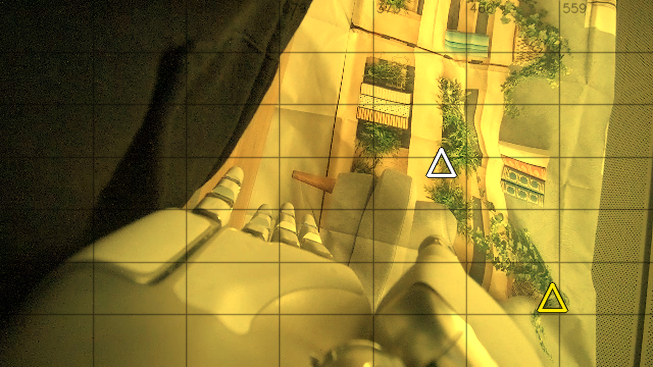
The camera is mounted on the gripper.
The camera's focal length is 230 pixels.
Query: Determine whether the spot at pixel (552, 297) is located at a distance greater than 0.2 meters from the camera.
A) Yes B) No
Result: A
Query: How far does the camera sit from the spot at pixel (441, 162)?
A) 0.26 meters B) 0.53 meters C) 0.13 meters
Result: B
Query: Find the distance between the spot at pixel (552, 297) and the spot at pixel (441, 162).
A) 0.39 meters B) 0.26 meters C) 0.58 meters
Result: A
